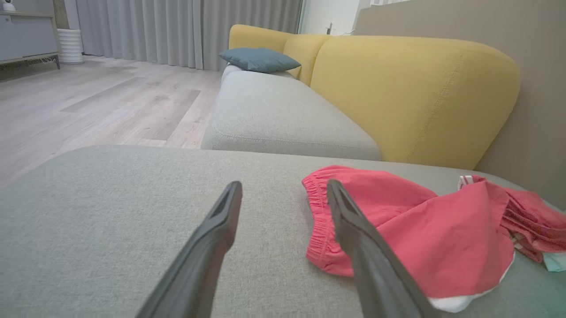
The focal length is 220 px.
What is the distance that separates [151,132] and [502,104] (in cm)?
154.6

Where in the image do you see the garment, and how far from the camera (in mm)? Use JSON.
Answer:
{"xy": [419, 238], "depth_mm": 229}

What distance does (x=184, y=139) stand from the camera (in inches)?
48.81

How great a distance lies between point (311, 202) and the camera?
26.3 cm

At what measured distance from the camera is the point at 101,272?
184mm

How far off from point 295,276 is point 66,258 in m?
0.214

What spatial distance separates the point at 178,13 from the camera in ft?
9.722

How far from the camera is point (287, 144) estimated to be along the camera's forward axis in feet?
2.027

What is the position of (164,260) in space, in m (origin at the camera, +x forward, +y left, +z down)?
(0.202, 0.112, 0.088)

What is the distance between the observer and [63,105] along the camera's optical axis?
1.355m

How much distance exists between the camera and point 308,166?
1.364 feet

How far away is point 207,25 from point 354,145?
3.457m

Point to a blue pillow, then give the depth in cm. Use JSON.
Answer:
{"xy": [258, 59], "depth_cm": 156.6}

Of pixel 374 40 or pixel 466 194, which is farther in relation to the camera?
pixel 374 40

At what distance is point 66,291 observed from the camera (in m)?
0.167

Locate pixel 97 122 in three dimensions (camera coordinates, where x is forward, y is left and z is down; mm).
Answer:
(1239, 1092, -271)

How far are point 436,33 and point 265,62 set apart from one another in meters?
1.039

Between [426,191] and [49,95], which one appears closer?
[426,191]

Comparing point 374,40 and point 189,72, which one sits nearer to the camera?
point 374,40
